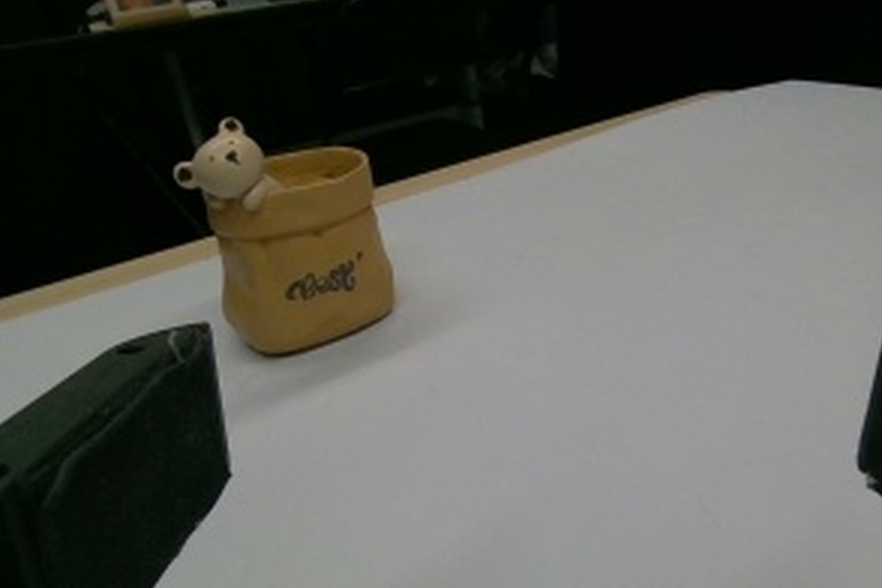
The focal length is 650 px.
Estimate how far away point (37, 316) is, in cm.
37.7
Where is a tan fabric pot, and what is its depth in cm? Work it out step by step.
Position in the image: (301, 247)
Edges: (223, 267), (376, 234)
Apparent size = √((376 - 223)² + (267 - 234)²) = 157 px
Real size ≈ 7.0 cm
Distance = focal length · real size / apparent size = 650 · 7.0 / 157 = 29.0 cm
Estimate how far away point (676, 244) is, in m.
0.370
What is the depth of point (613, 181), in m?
0.467
